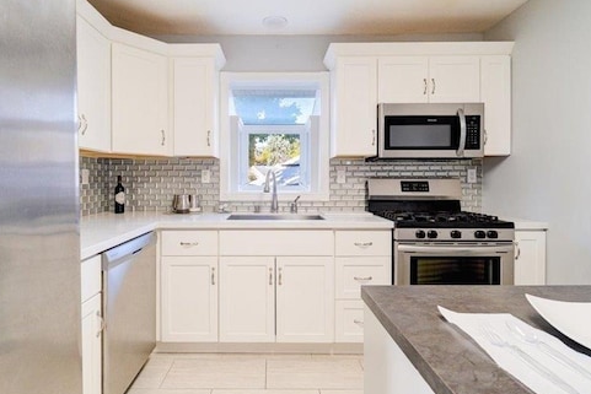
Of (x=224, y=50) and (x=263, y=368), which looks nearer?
(x=263, y=368)

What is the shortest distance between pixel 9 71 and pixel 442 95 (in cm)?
270

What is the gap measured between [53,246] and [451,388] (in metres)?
0.98

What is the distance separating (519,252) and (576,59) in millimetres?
1203

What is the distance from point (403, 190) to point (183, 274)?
1856 mm

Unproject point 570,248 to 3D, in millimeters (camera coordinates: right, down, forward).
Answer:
(1613, 299, 2226)

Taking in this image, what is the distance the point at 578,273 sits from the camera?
86.3 inches

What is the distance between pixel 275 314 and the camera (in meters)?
2.46

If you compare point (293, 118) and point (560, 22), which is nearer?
point (560, 22)

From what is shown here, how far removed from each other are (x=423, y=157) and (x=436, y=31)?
3.68ft

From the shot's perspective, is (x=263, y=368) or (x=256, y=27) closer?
(x=263, y=368)

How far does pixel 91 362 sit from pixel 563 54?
3.03 meters

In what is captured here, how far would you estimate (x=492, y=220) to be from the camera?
2.48 meters

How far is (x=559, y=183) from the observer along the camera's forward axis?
228cm

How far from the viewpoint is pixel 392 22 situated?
279cm

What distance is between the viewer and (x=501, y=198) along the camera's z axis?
9.46 ft

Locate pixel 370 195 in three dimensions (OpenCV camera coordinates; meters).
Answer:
(0.62, -0.02, 3.03)

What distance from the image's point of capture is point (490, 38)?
300 centimetres

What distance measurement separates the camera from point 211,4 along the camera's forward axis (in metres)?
2.42

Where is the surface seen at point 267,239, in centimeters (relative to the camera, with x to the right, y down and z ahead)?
(-20, 29, 244)

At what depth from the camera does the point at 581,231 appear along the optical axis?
214cm
